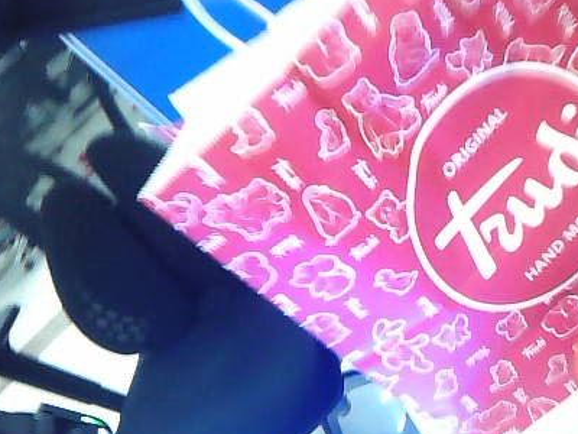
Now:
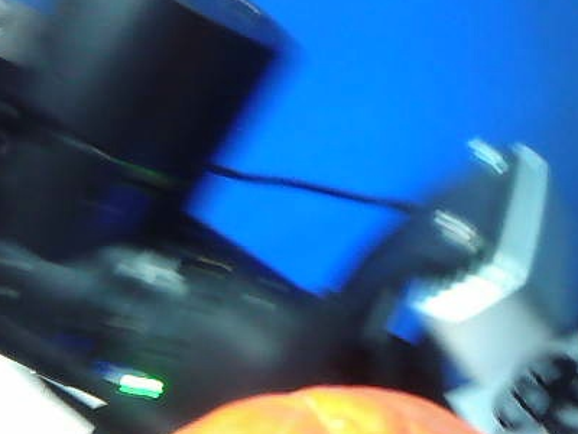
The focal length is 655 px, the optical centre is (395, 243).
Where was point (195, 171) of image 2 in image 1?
moved
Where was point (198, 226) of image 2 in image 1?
moved
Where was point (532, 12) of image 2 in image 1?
out of view
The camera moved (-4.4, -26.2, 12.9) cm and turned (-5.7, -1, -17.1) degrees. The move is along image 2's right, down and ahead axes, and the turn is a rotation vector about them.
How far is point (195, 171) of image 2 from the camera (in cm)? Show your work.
In image 1: it moved, so can't triangulate
Depth by eye ~ 18.8 cm
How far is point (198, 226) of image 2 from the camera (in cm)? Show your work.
In image 1: it moved, so can't triangulate
Depth by eye ~ 20.0 cm
